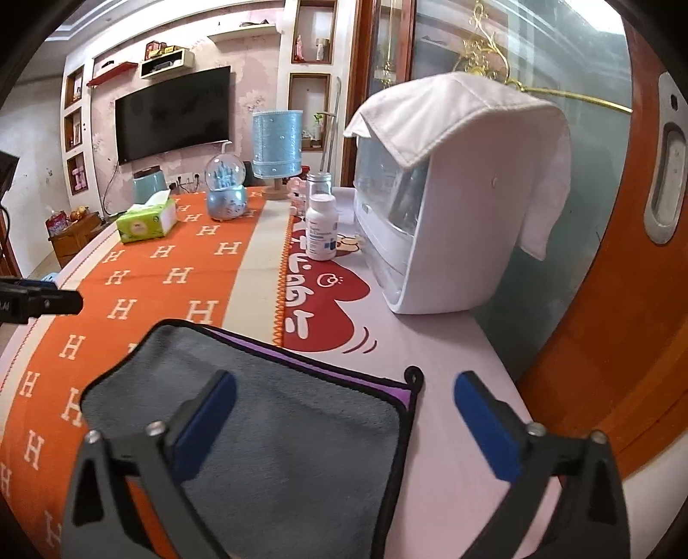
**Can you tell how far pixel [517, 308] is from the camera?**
about 31.6 cm

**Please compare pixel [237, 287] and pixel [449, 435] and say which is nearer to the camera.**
pixel [449, 435]

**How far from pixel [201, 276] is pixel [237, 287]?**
about 7.6 cm

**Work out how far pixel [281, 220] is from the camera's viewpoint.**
about 55.1 cm

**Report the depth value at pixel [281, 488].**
about 14.8 cm

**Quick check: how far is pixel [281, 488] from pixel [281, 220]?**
about 51.3 cm

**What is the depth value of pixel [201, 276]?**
about 36.7 cm

